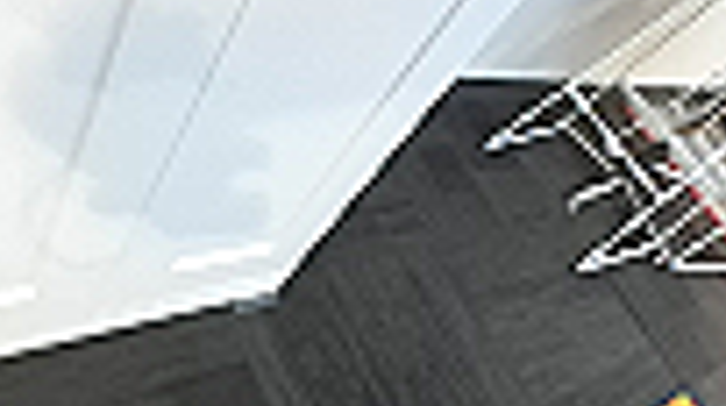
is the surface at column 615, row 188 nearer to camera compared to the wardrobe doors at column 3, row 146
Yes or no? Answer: no
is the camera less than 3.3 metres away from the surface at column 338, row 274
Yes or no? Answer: yes
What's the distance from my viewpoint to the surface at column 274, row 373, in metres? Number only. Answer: 1.146
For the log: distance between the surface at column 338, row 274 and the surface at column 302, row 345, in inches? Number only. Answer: 8.4
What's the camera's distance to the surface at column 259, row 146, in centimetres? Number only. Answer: 79.8
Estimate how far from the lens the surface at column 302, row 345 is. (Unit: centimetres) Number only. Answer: 121.7
